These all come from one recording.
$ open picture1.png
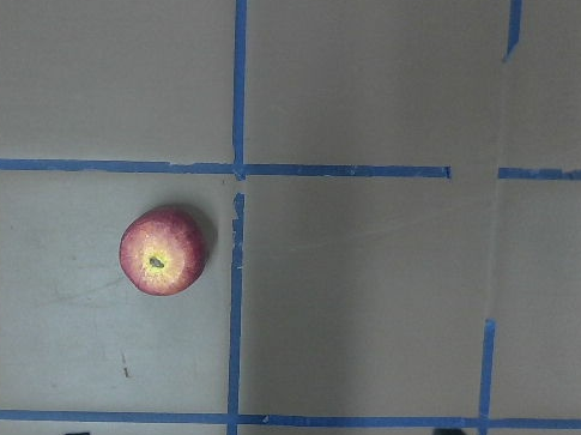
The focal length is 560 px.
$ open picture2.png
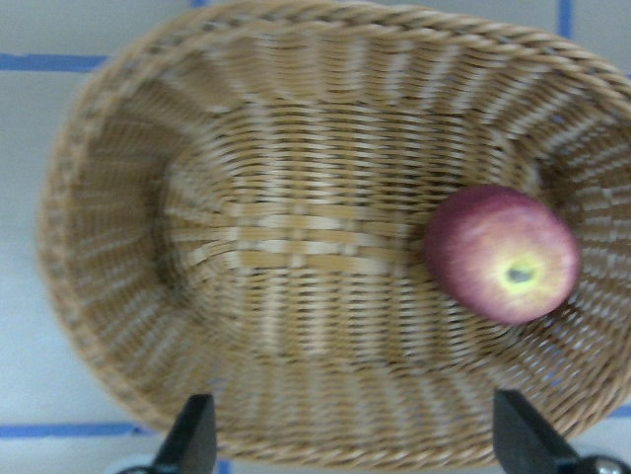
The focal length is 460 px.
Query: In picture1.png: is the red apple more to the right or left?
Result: left
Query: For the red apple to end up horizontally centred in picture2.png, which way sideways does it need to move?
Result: left
